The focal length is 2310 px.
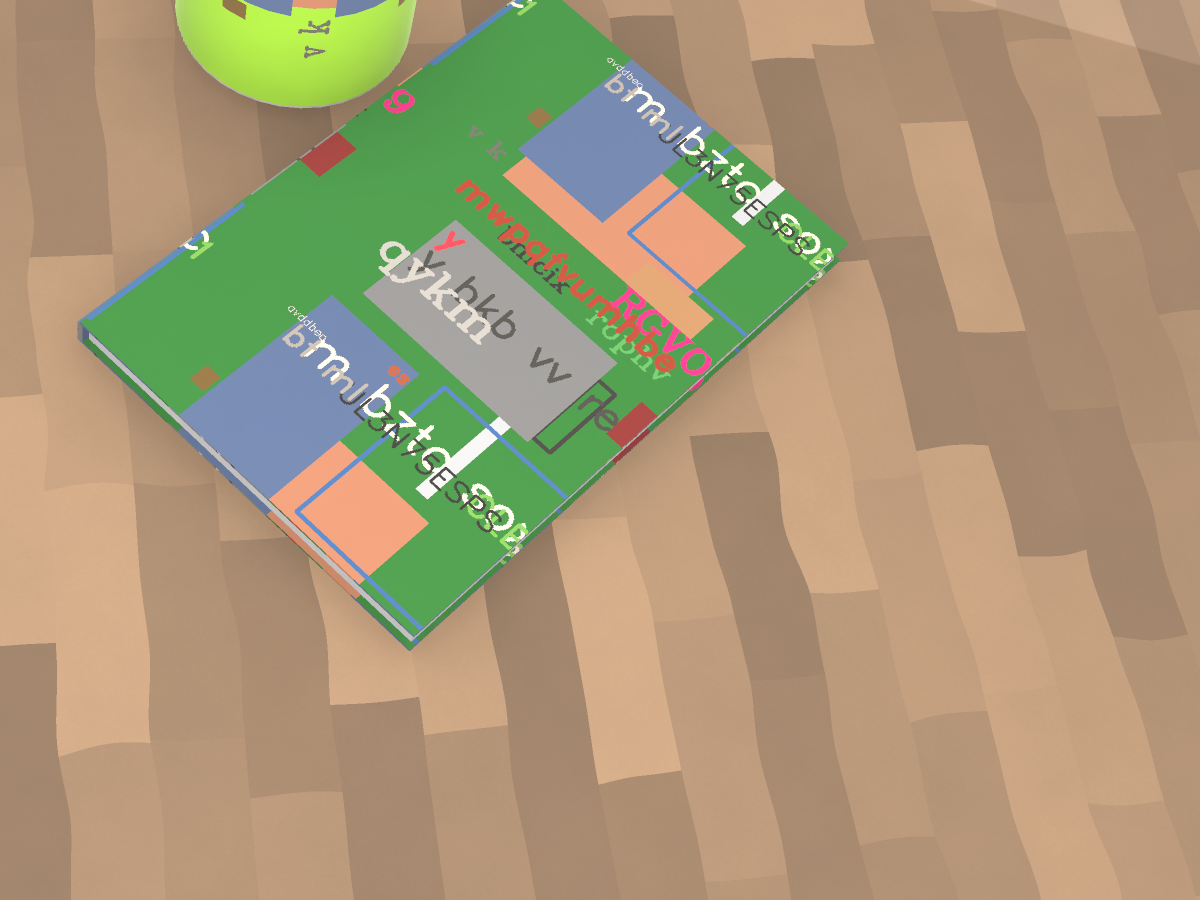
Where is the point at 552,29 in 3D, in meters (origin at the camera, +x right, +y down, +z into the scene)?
(-0.015, -0.135, 0.740)

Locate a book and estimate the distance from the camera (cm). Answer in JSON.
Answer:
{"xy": [463, 308], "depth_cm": 68.4}

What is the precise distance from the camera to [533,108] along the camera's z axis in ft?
2.375

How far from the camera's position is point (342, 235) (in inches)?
27.08

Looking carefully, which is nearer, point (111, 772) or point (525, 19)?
point (111, 772)

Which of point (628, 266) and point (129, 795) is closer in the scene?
point (129, 795)

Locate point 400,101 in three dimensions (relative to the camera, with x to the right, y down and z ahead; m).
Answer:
(-0.062, -0.108, 0.715)

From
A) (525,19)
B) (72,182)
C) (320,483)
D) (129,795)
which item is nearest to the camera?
(129,795)

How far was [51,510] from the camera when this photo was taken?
0.639 m

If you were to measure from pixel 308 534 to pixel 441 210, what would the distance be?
11.8 cm

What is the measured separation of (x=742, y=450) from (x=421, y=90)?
0.496 ft

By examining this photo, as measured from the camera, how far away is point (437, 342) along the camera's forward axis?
2.220ft

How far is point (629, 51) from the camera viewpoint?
756mm

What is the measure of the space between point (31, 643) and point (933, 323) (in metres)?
0.293

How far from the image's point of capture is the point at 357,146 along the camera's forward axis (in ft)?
2.310

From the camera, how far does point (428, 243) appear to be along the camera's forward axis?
692mm

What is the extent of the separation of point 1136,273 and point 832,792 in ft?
0.713

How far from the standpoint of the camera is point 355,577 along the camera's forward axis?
0.636 metres
